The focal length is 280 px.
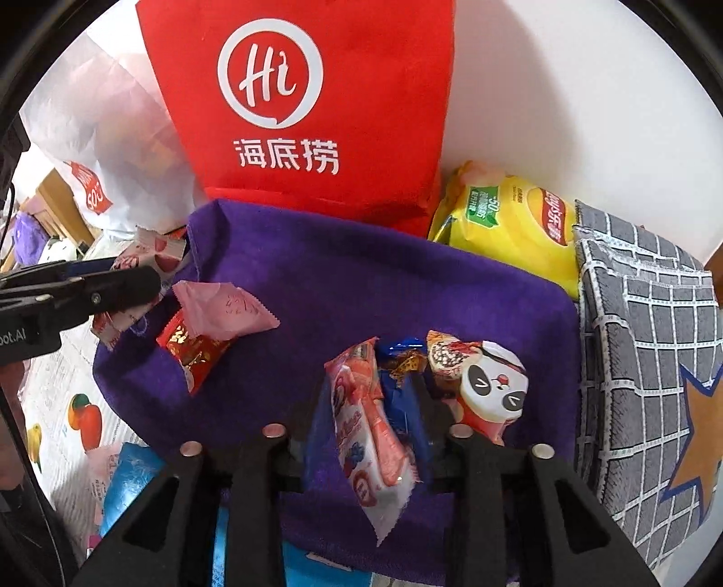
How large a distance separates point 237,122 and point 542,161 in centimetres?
27.7

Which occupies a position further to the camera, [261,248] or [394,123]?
[261,248]

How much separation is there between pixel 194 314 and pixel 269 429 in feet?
0.384

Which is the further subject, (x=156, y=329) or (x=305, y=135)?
(x=156, y=329)

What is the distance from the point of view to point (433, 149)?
141 millimetres

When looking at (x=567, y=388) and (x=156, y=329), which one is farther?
(x=156, y=329)

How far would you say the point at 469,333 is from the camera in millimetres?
186

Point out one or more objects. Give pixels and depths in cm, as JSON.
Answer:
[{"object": "purple cloth", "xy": [362, 289], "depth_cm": 20.9}, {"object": "tilted pink snack stick", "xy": [366, 429], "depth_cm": 9.0}, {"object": "panda snack", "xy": [493, 389], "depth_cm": 11.5}]

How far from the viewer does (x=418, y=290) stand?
204 mm

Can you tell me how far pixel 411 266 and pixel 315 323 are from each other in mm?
82

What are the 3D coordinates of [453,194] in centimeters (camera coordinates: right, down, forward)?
(7.4, -9.6, 21.6)

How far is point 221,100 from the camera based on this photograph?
0.458ft

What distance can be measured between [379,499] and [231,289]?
0.529 feet

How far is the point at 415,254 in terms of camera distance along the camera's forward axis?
0.653 feet

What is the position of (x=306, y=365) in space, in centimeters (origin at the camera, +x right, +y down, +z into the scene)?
(-4.0, 4.0, 18.2)

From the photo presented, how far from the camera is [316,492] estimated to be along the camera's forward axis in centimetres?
13.6

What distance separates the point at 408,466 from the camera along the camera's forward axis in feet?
0.263

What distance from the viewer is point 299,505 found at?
131 mm
